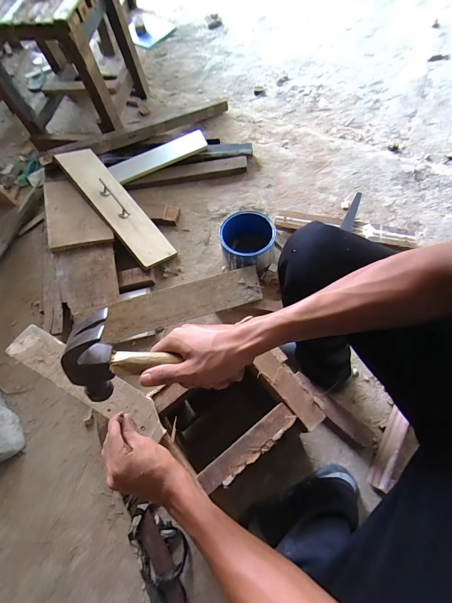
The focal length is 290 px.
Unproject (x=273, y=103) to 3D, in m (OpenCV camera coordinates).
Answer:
(0.212, -0.885, 1.304)

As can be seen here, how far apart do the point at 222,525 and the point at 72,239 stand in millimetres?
831

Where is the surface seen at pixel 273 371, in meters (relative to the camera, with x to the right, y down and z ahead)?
(0.082, 0.121, 0.503)

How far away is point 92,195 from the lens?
2.943ft

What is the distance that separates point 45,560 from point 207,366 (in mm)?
707

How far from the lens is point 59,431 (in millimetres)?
752

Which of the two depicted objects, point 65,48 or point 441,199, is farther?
point 441,199

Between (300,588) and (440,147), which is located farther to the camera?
(440,147)

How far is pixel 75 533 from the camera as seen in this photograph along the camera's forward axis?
2.158 feet

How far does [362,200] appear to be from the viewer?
95.4cm

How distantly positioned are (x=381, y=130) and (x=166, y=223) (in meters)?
0.914

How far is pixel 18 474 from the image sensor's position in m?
0.713

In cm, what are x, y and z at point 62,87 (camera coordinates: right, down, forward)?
(-62.0, -81.1, 110.8)

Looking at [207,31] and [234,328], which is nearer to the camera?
[234,328]

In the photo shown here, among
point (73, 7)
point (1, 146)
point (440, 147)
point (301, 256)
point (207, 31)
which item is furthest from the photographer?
point (207, 31)

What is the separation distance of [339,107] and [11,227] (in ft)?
4.388

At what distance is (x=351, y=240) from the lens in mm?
353

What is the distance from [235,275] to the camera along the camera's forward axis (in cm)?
79.9

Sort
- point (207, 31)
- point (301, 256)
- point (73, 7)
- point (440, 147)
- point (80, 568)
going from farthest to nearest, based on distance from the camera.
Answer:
point (207, 31) → point (440, 147) → point (73, 7) → point (80, 568) → point (301, 256)

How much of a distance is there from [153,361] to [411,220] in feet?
3.092

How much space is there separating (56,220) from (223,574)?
92.4 cm

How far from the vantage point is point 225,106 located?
48.12 inches

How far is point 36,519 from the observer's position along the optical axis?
0.670 metres
